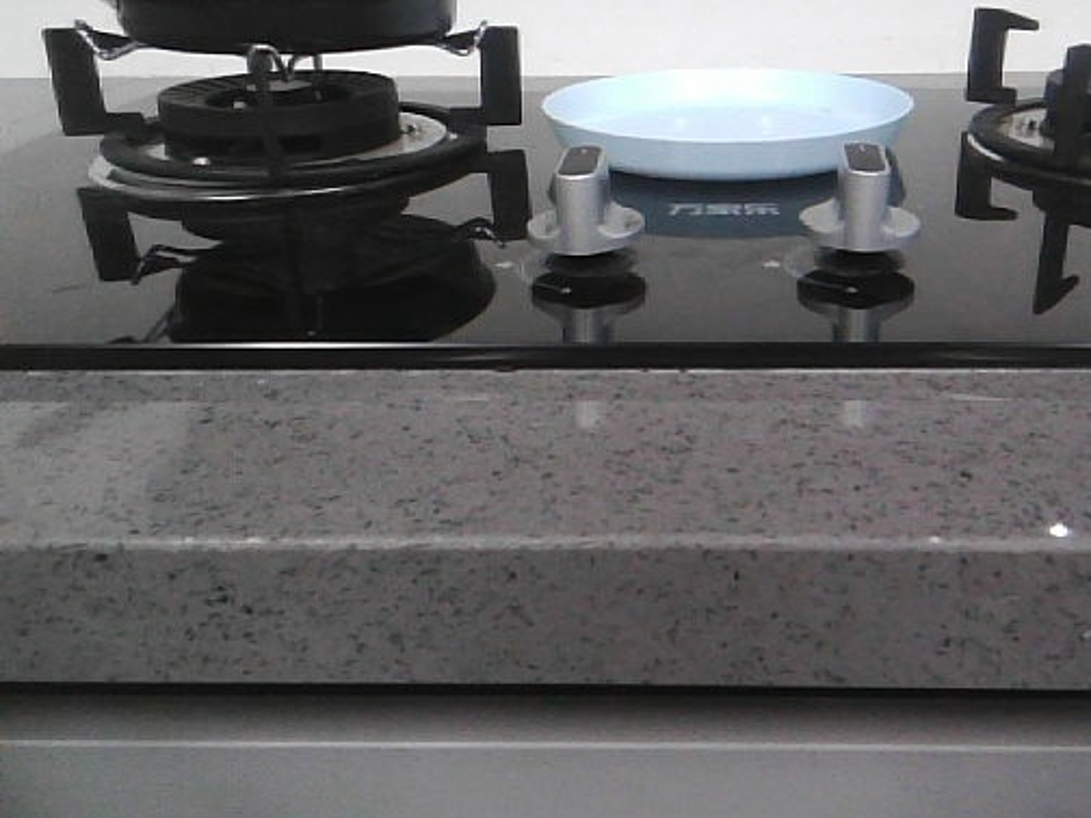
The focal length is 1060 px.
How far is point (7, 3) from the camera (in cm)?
78.3
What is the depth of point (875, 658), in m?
0.243
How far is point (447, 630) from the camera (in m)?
0.242
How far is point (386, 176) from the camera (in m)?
0.475
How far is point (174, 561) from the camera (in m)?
0.236
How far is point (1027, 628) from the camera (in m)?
0.239
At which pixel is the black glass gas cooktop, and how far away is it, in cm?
(721, 275), 84.9 cm
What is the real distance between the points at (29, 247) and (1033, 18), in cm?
79.7
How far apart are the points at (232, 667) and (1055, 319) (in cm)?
72.8
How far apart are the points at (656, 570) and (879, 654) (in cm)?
5.5
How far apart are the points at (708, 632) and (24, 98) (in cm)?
80.3
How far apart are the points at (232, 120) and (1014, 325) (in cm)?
60.1
